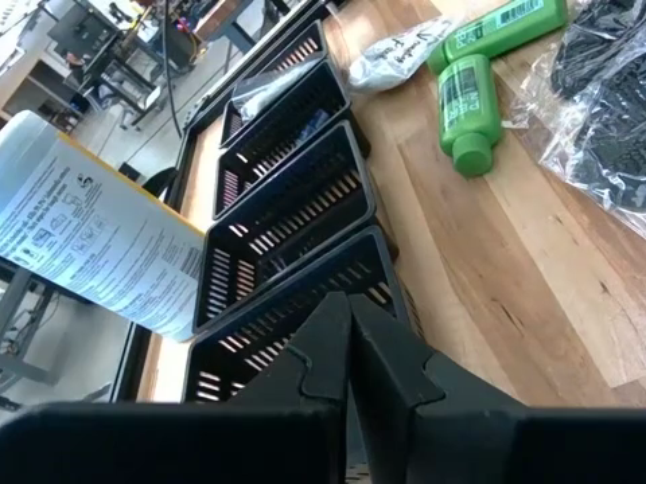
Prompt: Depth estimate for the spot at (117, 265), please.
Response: 13.4 inches

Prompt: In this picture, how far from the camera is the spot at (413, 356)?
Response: 2.8 inches

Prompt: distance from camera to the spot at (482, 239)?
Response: 9.8 inches

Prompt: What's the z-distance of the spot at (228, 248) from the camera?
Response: 14.8 inches

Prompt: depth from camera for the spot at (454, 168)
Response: 11.6 inches

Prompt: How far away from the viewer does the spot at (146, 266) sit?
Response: 13.9 inches

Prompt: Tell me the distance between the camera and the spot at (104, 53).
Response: 191.6 inches

